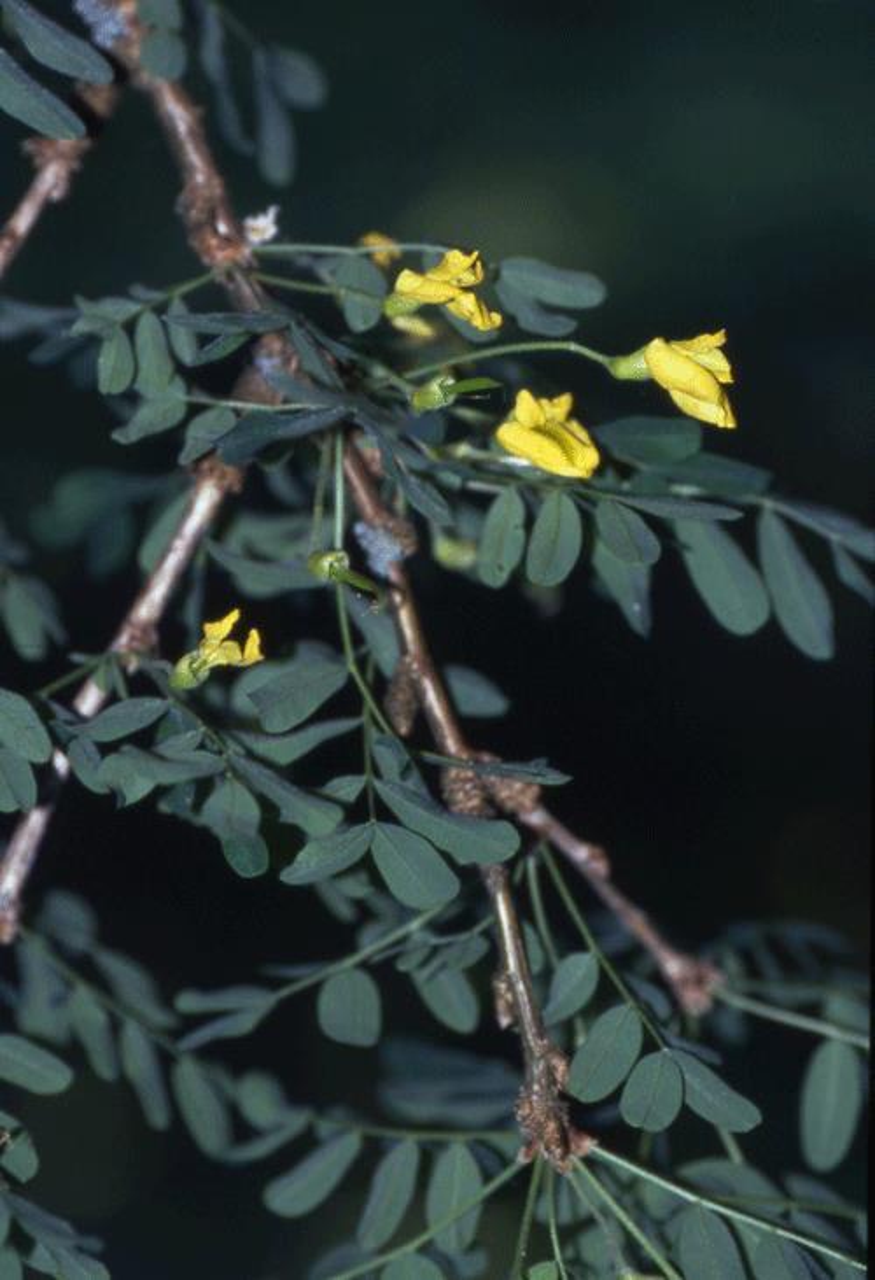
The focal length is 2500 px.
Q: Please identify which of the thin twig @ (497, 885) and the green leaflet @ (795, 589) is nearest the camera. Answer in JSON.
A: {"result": "thin twig"}
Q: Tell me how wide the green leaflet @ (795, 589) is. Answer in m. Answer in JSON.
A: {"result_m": 0.008}
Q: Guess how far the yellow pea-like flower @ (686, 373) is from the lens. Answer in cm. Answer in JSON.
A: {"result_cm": 34.5}
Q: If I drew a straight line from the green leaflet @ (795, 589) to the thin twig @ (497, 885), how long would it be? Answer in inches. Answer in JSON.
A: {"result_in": 3.4}
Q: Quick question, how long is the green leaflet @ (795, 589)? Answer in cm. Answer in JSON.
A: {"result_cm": 2.6}
